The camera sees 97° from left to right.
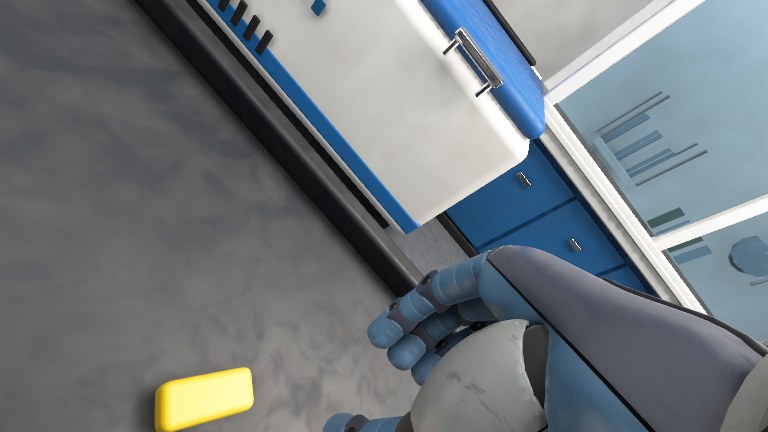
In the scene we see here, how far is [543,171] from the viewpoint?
1.98 m

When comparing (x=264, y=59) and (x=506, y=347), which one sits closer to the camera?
(x=506, y=347)

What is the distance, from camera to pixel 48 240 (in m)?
0.23

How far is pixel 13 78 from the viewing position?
0.26m

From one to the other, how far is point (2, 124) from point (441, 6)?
1.31m

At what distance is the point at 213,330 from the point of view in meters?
0.27

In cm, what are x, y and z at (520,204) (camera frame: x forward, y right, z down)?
(212.1, 84.9, -7.2)

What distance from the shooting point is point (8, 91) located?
0.846ft

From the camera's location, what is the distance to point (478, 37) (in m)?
1.27

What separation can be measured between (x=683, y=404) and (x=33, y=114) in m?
0.39

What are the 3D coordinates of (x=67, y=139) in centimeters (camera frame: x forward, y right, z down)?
(26.9, -25.0, -6.0)

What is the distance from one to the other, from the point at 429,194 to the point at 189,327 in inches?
53.71

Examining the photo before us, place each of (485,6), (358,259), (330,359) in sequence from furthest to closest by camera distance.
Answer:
1. (485,6)
2. (358,259)
3. (330,359)

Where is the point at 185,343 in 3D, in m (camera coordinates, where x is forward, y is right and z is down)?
(0.256, -0.149, 0.096)

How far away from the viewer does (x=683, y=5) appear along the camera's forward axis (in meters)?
1.43

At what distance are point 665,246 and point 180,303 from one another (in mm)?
2361

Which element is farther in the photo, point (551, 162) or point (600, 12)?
point (600, 12)

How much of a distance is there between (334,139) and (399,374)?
1371 mm

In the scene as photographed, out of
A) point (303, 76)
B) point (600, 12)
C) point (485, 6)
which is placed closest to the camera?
point (303, 76)

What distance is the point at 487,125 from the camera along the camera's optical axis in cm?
133.4

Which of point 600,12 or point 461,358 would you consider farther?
point 600,12

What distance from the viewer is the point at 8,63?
26.7 cm

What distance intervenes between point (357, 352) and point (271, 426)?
0.11 metres
